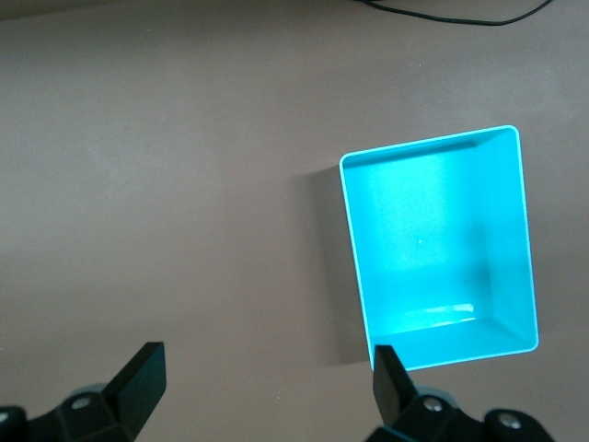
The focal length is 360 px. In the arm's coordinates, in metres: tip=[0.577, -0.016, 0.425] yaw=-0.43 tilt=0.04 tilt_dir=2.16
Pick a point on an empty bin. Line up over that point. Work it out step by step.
Empty bin: at (427, 144)
Going straight down, the gripper lands at: (296, 234)
Offset right in the image ≈ 0.186 m
Offset up in the image ≈ 0.132 m
Image right, in the arm's axes = (cos(yaw), sin(yaw)) = (cos(-0.43), sin(-0.43)) = (0.909, -0.417)
Image up, in the arm's axes = (-sin(yaw), cos(yaw)) = (0.417, 0.909)
Move = offset right * image right + offset up * image up = 0.186 * (0.909, -0.417) + 0.132 * (0.417, 0.909) = (0.224, 0.042) m
Target = tip + move = (0.577, -0.016) + (0.224, 0.042) = (0.801, 0.026) m
Distance to move = sqrt(0.224^2 + 0.042^2) = 0.228 m
Lined up before the move (within 0.02 m)? 0.228 >= 0.02, so no
